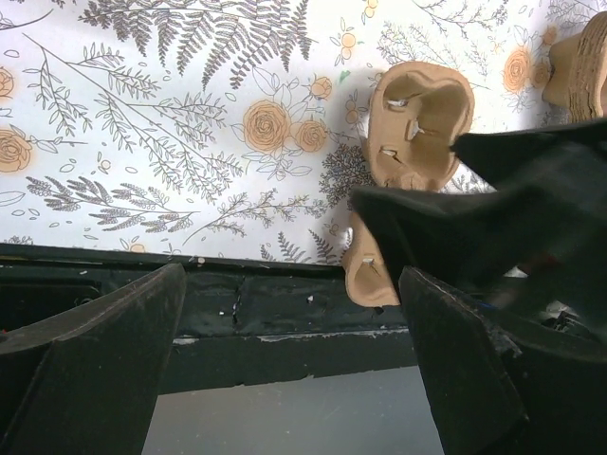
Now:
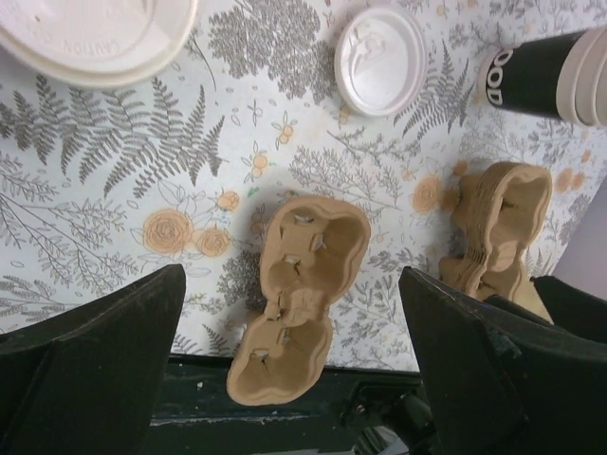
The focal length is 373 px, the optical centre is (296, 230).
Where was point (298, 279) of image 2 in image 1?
[402, 166]
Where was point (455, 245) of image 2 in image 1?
[548, 127]
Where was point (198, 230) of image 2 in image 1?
[296, 123]
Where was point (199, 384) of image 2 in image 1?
[310, 297]
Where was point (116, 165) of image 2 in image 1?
[211, 52]
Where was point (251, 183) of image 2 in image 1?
[342, 66]
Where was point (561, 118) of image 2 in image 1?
out of view
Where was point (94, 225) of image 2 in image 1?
[197, 122]
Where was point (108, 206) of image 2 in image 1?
[208, 100]
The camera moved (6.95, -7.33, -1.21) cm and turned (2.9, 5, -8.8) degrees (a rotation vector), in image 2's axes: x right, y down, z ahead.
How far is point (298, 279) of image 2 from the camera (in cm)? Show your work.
In image 1: (402, 166)
Lens distortion: small
Corrected for the turn = (402, 166) rotated by (-2.9, -5, 8.8) degrees = (374, 200)
Shift in y = 200 - 279 = -79 px
Pixels from centre = 200 - 230 = -30 px
Depth = (focal length · move down - pixels from centre · move ahead) / shift = (373 · (-7.33) - (-30) · (-1.21)) / (-79) = (-2734.09 - 36.3) / (-79) = -2770.39 / (-79) = 35.1 cm
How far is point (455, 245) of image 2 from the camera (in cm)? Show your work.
In image 1: (548, 127)
Lens distortion: small
Corrected for the turn = (548, 127) rotated by (-2.9, -5, 8.8) degrees = (511, 187)
Shift in y = 187 - 245 = -58 px
Pixels from centre = 187 - 230 = -43 px
Depth = (focal length · move down - pixels from centre · move ahead) / shift = (373 · (-7.33) - (-43) · (-1.21)) / (-58) = (-2734.09 - 52.03) / (-58) = -2786.12 / (-58) = 48.0 cm
